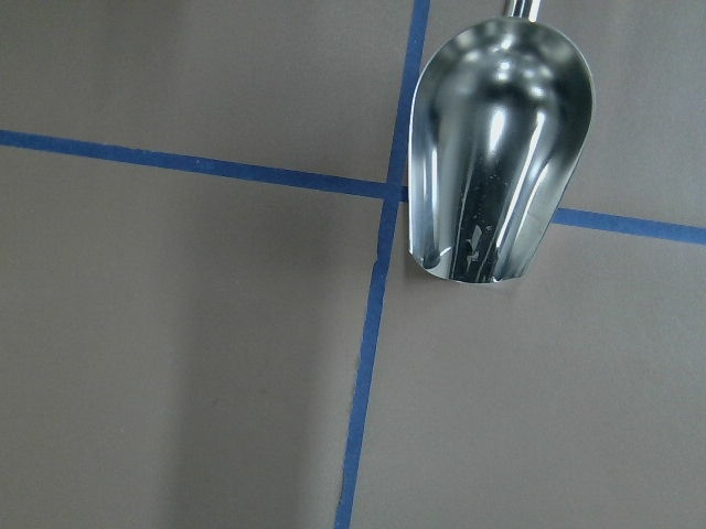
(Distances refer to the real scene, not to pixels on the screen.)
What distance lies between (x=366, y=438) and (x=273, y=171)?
0.598ft

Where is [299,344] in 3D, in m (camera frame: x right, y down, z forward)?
(-0.035, 0.053, 0.330)

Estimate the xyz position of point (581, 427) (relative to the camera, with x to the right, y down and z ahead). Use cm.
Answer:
(14.3, 10.4, 32.1)

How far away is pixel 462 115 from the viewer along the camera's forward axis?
0.946 feet

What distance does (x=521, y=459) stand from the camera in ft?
1.062

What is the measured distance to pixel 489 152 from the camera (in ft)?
0.952

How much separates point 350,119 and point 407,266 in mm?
100

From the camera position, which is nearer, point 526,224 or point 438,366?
point 526,224

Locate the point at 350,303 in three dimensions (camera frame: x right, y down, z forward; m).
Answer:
(-0.003, 0.026, 0.327)

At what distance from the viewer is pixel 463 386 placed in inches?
12.78

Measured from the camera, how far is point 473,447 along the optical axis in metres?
0.325

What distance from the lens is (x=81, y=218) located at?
33.5cm

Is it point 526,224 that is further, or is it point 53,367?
point 53,367

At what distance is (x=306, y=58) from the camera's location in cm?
32.4

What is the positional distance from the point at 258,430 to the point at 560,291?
21.3cm

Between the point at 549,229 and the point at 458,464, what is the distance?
160 mm

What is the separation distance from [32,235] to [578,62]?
350 mm

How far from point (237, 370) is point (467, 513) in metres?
0.174

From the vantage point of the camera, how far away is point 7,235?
33.8cm

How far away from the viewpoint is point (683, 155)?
12.30 inches

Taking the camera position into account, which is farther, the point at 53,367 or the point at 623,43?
the point at 53,367
